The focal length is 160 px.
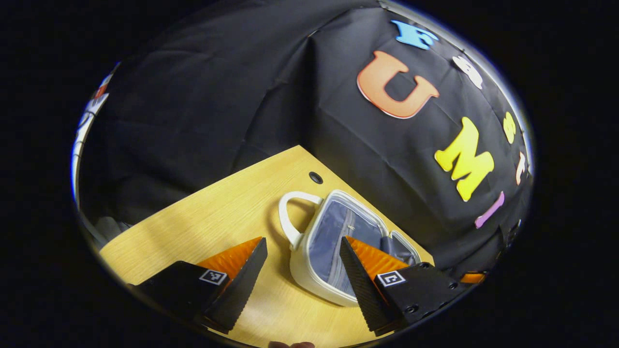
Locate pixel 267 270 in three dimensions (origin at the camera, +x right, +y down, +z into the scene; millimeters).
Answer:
(-56, 147, 166)

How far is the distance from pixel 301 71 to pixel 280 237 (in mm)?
608

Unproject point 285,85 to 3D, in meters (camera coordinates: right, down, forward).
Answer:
(-0.090, -0.391, 0.488)

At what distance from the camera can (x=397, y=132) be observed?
18.44 inches

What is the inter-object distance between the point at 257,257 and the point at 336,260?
0.14 metres

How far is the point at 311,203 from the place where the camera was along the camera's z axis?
34.3 centimetres

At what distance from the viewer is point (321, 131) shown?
55.7 cm

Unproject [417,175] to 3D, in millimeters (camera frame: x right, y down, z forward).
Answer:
(428, -1, 493)

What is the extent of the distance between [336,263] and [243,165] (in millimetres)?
618

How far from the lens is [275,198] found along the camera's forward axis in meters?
0.29

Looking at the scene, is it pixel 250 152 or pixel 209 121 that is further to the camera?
pixel 250 152

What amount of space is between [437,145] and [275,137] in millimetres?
664

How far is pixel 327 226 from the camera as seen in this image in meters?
0.25

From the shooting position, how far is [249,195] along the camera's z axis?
9.97 inches

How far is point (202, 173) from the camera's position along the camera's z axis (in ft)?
1.90

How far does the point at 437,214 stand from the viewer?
0.51 meters

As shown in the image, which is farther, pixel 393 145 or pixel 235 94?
pixel 393 145

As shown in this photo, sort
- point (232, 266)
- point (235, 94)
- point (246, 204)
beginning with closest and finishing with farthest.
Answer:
point (232, 266) → point (246, 204) → point (235, 94)

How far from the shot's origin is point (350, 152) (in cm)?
55.5

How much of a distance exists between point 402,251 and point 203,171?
850 millimetres

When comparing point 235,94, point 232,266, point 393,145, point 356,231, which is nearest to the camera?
point 232,266

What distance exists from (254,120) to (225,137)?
0.461 feet

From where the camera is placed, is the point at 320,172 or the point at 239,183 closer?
the point at 239,183
